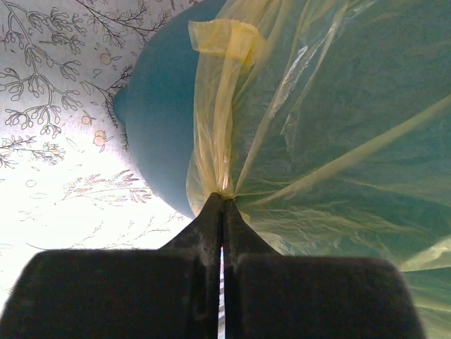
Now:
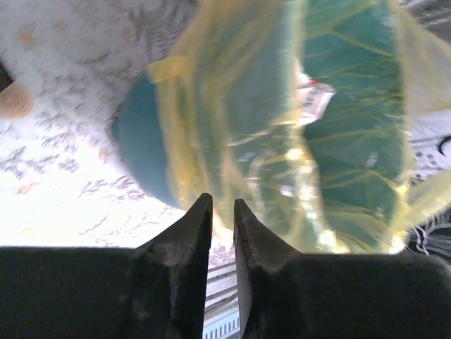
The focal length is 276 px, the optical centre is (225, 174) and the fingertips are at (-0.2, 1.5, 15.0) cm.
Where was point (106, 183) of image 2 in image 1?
[102, 180]
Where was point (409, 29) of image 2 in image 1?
out of view
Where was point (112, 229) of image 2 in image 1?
[107, 242]
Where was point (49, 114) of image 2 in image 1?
[19, 73]
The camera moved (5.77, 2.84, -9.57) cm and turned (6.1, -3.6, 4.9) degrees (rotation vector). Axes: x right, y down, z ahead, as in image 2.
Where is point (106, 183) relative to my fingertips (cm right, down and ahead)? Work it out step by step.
Same point in image 1: (102, 180)
Lens distortion: small
With the camera's turn undone = (102, 180) rotated by (-6.1, 3.6, -4.9) degrees = (123, 219)
Shift in y = 219 - 183 = 36 px
Pixels from centre = 219 - 174 = 45 px
Depth = (focal length × move down - pixels from centre × move ahead) / shift = (276 × 2.84 - 45 × (-9.57)) / 36 = (783.84 - (-430.65)) / 36 = 1214.49 / 36 = 33.7 cm
Right of the camera ≈ -14.7 cm
Down from the camera ≈ 1.2 cm
Offset = (right, down, depth) - fingertips = (-14.7, 1.2, 33.7) - (-0.2, 1.5, 15.0) = (-14.5, -0.3, 18.7) cm
Between the fingers? no
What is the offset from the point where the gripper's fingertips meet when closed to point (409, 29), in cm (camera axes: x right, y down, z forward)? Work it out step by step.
Same point in image 1: out of view, so can't triangulate
Estimated depth ≈ 25.9 cm
Right of the camera ≈ 17.6 cm
Down from the camera ≈ -13.8 cm
Offset = (right, down, depth) - fingertips = (17.6, -13.8, 25.9) - (-0.2, 1.5, 15.0) = (17.8, -15.3, 10.9) cm
Between the fingers? no
